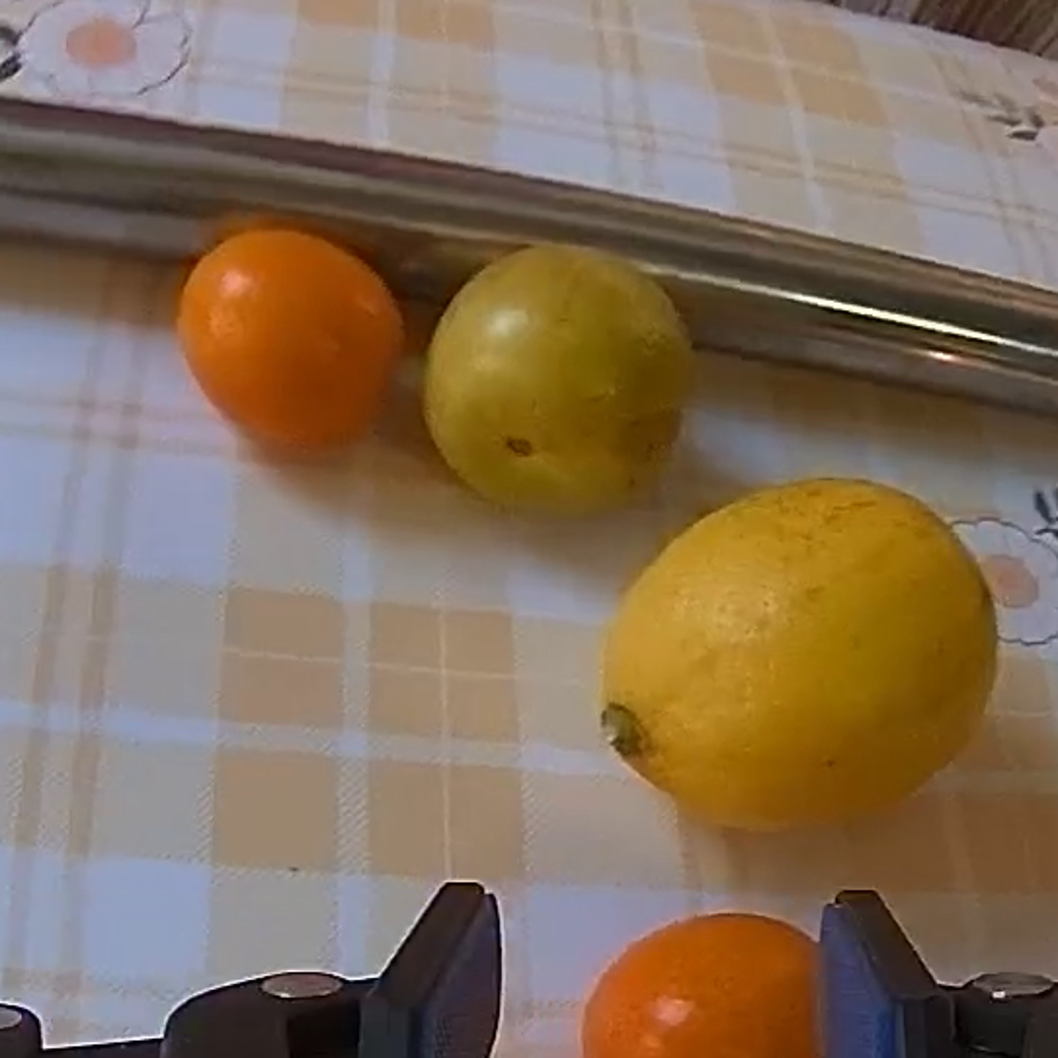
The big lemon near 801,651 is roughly 6.0 centimetres across.
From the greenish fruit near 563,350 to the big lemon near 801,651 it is 6.4 centimetres.
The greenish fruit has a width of 4.4 centimetres.
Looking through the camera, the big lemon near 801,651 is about 20.9 centimetres away.
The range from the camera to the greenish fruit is 23.3 centimetres.
